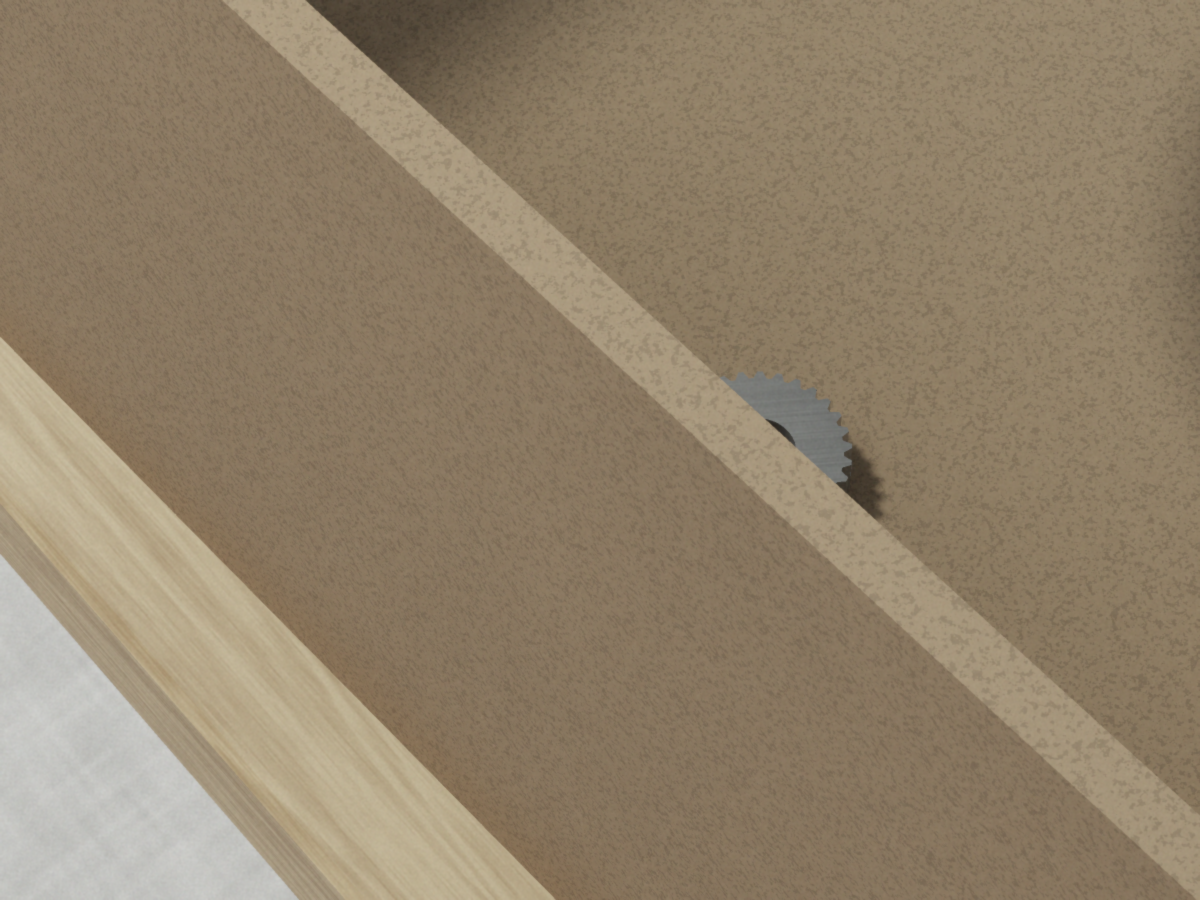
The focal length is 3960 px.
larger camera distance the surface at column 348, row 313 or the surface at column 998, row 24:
the surface at column 998, row 24
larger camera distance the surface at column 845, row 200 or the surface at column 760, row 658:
the surface at column 845, row 200
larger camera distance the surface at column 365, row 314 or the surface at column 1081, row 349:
the surface at column 1081, row 349
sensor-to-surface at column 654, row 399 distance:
45.3 cm
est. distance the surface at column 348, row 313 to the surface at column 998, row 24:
20.8 cm
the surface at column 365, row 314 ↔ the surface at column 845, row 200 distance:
17.6 cm
